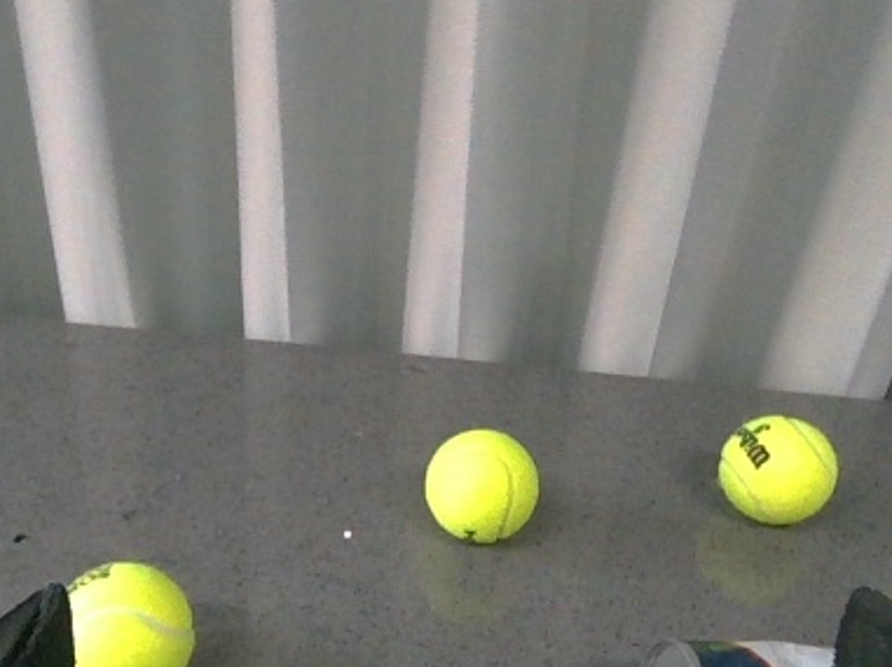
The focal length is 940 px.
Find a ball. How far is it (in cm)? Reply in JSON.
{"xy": [481, 476], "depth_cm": 52.9}
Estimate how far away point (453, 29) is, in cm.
63.0
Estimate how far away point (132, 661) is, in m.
0.410
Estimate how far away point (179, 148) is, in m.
0.706
